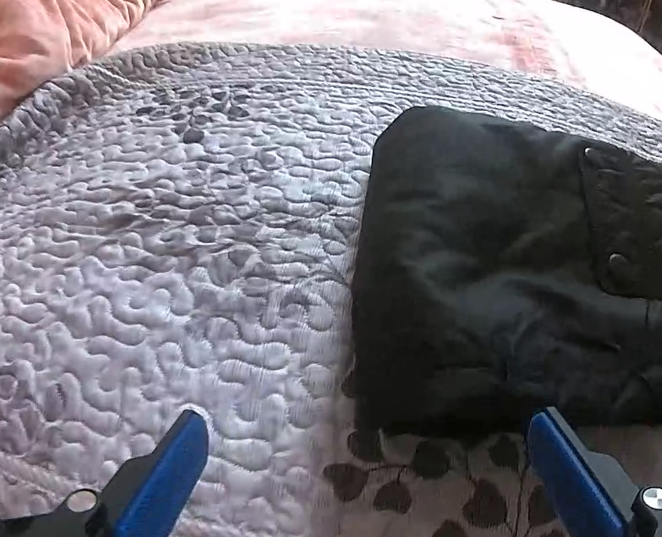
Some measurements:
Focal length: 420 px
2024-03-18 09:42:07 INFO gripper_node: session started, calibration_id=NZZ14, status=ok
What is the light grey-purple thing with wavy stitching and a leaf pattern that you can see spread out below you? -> It is a quilted bedspread.
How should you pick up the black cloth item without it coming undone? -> Grip through all its layers at an edge and lift slowly, keeping it supported so it doesn't unfold.
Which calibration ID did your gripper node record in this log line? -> The calibration ID recorded is NZZ14.
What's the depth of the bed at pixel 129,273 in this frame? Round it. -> Close to 31cm.
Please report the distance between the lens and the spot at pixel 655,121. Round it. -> I'd say 54cm.
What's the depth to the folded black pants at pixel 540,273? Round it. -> Around 23cm.
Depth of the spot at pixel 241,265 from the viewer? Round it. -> Somewhere near 32cm.
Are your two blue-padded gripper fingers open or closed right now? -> They are open, with a wide gap between them.
